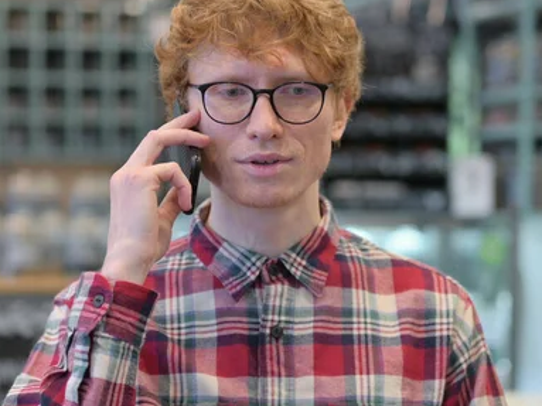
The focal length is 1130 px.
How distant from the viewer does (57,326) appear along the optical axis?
1415 mm

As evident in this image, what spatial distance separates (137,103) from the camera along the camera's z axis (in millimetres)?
8945

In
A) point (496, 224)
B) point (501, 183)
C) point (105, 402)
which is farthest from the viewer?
point (501, 183)

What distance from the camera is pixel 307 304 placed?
1404mm

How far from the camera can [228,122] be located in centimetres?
135

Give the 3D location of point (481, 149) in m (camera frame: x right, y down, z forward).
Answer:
(1.20, -0.30, 6.42)

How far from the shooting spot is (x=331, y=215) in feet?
4.92

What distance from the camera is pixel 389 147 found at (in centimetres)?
697

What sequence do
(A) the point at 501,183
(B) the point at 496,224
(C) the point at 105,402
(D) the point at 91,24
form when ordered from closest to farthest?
(C) the point at 105,402
(B) the point at 496,224
(A) the point at 501,183
(D) the point at 91,24

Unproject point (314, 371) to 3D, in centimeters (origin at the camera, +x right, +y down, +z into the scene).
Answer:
(5, 20, 136)

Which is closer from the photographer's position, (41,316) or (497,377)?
(497,377)

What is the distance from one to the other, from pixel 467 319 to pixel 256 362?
0.28 meters

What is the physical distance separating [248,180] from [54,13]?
7.82 m

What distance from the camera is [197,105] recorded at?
4.52 ft

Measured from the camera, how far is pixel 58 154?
8.81 meters

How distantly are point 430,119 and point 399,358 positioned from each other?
5576mm

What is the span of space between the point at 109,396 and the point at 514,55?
516 cm

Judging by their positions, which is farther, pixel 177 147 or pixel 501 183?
pixel 501 183

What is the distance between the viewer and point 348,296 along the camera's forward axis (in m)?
1.43

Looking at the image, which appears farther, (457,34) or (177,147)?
(457,34)

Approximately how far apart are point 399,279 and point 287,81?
12.0 inches

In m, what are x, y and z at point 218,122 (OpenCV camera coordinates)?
(-0.06, -0.10, 1.36)

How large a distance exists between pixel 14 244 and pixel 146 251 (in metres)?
3.34
